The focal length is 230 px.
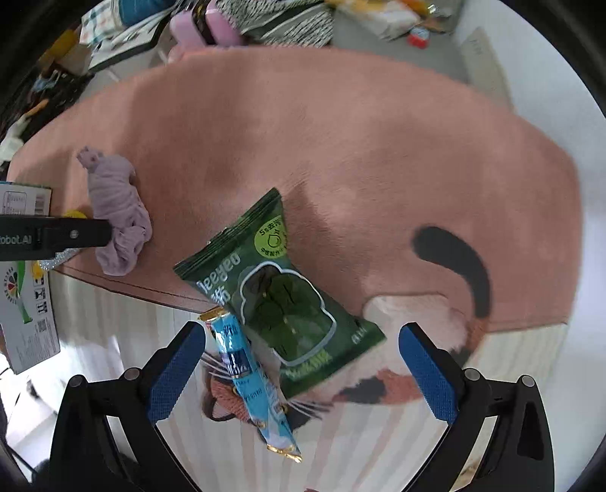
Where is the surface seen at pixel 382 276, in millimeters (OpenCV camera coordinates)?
(62, 16, 167)

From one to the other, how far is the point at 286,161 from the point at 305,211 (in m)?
0.040

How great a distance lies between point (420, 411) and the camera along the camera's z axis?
179mm

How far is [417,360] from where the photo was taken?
83 millimetres

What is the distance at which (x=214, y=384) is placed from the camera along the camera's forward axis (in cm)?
18.5

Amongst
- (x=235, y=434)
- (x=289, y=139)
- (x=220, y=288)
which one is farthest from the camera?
(x=235, y=434)

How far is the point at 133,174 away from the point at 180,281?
11.3 cm

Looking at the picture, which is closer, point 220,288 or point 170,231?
point 220,288

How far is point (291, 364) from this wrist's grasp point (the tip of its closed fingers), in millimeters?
40

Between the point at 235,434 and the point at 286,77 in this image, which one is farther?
the point at 235,434

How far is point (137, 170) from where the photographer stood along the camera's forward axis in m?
0.168

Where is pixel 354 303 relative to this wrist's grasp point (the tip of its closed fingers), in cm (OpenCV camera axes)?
(4.0, 0.0, 4.1)

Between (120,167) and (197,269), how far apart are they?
5.17 inches

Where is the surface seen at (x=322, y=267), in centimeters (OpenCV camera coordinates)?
(1.6, 0.8, 16.8)

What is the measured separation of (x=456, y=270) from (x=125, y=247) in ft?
0.921

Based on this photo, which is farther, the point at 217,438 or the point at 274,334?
the point at 217,438

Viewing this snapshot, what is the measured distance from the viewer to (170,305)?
0.589 feet

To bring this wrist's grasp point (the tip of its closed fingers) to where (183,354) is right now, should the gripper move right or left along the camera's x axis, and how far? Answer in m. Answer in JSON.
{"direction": "left", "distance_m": 0.049}

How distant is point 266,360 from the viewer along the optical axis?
175mm

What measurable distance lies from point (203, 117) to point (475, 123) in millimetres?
248

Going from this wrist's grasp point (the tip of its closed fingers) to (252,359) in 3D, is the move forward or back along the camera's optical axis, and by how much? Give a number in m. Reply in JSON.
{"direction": "forward", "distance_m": 0.033}

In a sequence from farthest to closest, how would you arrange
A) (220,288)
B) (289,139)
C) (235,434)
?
(235,434)
(289,139)
(220,288)

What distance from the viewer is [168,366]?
0.070m

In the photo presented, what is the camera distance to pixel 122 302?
0.601 ft

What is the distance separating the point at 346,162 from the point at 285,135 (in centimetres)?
5.0

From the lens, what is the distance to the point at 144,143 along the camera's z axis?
0.165m

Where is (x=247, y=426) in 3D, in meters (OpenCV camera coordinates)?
(-0.054, 0.179, 0.191)
